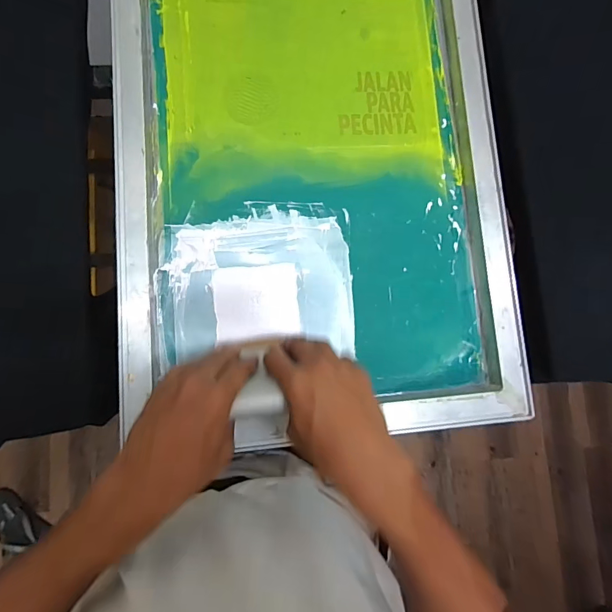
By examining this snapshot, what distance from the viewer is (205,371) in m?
0.33

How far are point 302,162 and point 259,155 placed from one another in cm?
5.4

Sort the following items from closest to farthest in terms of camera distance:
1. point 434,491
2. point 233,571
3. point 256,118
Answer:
1. point 233,571
2. point 256,118
3. point 434,491

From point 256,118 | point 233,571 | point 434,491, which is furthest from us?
point 434,491

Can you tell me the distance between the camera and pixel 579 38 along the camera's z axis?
1.638ft

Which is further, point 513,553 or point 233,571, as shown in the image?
point 513,553

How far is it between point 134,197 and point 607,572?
6.676ft

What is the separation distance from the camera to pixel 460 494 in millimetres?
1453

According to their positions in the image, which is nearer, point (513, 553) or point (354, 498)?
point (354, 498)

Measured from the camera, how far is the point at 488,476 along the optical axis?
145.9 cm

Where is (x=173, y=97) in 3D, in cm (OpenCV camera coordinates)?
(-16.8, -26.2, 45.2)

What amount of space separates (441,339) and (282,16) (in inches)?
18.25

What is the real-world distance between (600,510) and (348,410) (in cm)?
173.2

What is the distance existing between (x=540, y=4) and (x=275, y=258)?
51.6cm

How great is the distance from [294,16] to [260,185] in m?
0.24

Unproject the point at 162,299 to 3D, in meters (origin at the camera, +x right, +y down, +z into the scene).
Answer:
(-0.170, -0.011, 0.453)

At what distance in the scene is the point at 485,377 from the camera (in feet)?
1.70

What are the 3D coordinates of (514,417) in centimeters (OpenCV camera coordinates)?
(24.1, 12.5, 50.3)

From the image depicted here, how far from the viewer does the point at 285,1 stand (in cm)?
47.0

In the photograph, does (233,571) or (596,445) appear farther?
(596,445)

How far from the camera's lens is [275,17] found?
18.41 inches

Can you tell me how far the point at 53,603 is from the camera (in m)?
0.27

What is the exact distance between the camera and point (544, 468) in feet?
4.84
